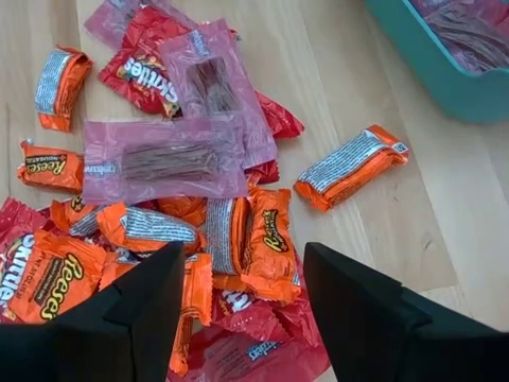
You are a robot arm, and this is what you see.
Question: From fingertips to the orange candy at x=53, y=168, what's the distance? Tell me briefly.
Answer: roughly 19.9 centimetres

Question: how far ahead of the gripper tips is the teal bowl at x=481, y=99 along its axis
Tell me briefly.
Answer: The teal bowl at x=481, y=99 is 11.2 centimetres ahead.

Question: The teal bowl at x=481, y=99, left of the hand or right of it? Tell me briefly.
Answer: I'd say right.

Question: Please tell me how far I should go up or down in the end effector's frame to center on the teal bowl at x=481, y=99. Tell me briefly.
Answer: Offset is 3.8 centimetres up.

